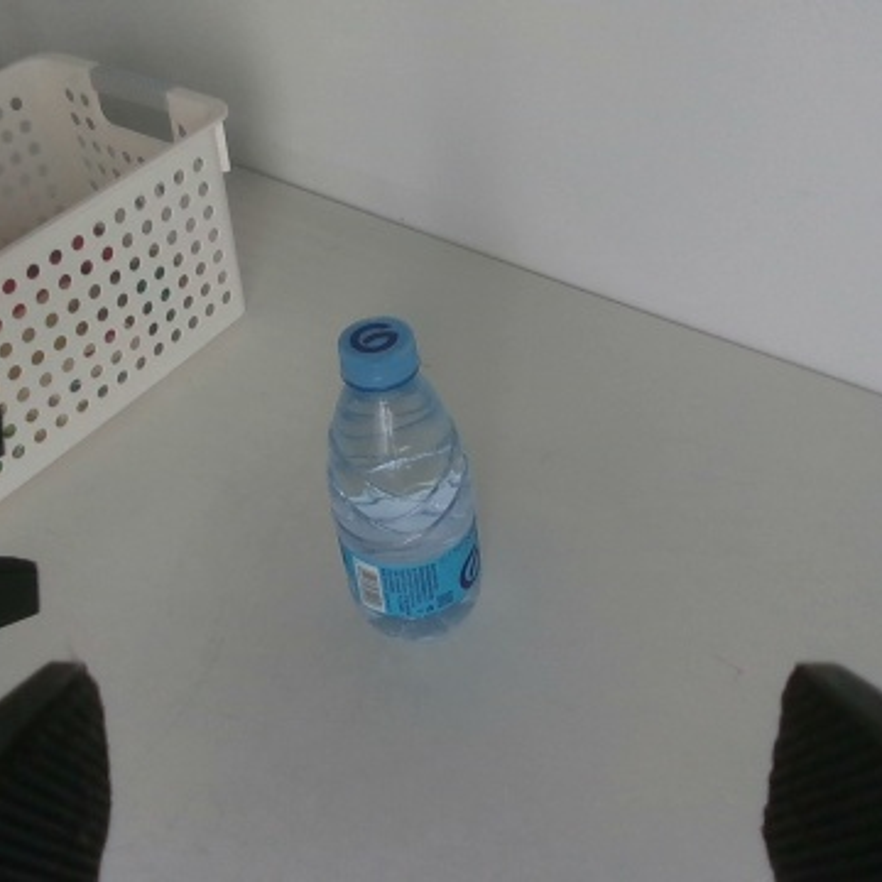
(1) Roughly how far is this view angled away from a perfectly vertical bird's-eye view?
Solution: about 47°
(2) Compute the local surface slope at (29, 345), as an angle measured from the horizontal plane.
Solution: about 85°
